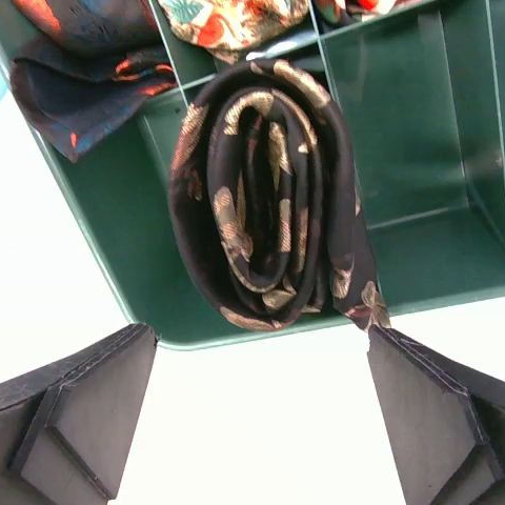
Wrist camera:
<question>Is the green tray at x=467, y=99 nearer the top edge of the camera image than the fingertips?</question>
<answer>yes</answer>
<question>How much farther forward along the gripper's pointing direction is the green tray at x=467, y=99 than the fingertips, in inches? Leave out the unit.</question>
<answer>3.8</answer>
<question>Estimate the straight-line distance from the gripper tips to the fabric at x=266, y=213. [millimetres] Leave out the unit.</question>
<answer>33</answer>
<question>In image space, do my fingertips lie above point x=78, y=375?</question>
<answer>yes</answer>
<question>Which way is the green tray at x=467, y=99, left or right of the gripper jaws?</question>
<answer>right</answer>
